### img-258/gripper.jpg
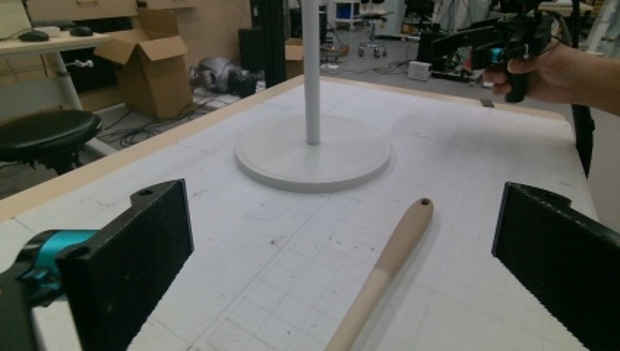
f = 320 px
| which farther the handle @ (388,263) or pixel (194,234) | Pixel (194,234) |
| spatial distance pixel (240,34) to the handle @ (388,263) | 309 cm |
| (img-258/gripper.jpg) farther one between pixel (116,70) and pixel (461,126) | Pixel (116,70) |
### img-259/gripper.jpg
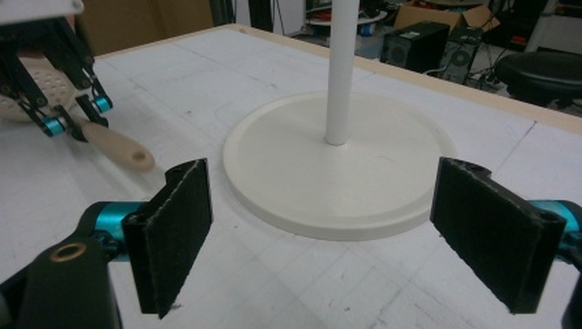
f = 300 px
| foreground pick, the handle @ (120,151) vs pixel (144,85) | The handle @ (120,151) |
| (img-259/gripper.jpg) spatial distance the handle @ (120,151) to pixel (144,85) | 22 cm |
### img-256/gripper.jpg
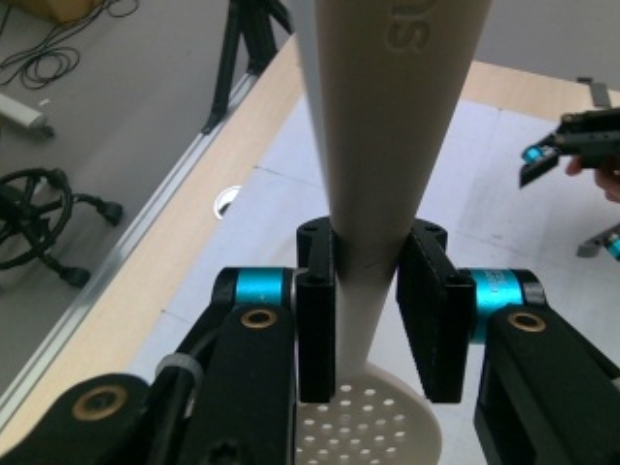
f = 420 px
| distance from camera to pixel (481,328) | 7 cm |
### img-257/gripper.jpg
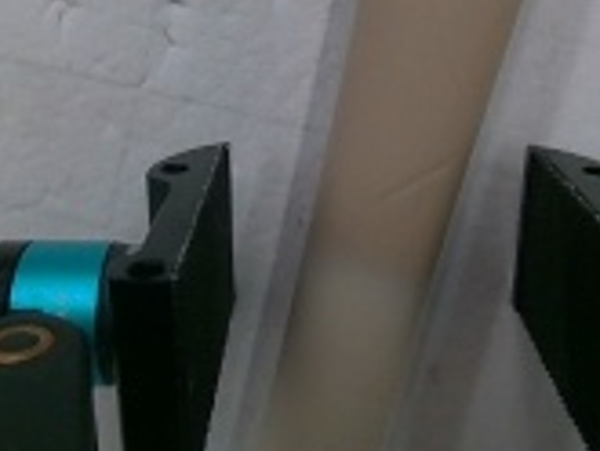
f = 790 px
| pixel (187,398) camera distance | 8 cm |
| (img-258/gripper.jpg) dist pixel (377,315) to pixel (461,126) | 40 cm |
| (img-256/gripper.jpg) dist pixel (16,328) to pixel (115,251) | 33 cm |
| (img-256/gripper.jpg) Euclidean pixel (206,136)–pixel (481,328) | 146 cm |
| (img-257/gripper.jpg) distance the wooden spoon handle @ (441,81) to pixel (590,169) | 2 cm |
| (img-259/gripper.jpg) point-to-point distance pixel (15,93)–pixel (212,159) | 16 cm |
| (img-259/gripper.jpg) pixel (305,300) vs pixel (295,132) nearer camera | Pixel (305,300) |
